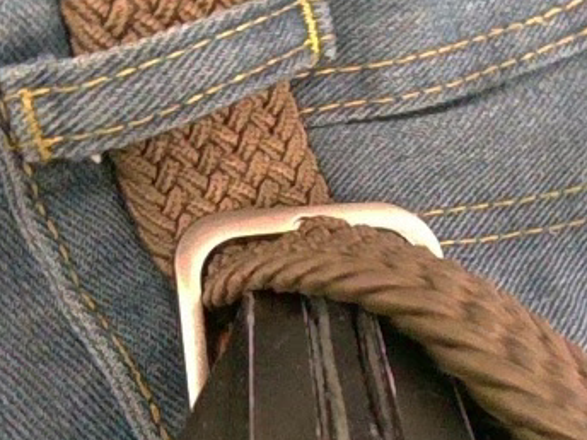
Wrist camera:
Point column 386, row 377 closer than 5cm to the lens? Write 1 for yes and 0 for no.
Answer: 0
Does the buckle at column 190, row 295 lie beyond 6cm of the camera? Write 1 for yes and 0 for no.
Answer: 1
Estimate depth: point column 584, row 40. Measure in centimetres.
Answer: Maybe 11.1cm.
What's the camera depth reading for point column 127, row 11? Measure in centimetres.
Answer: That's 8.9cm.
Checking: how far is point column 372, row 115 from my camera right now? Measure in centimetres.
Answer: I'd say 10.4cm.
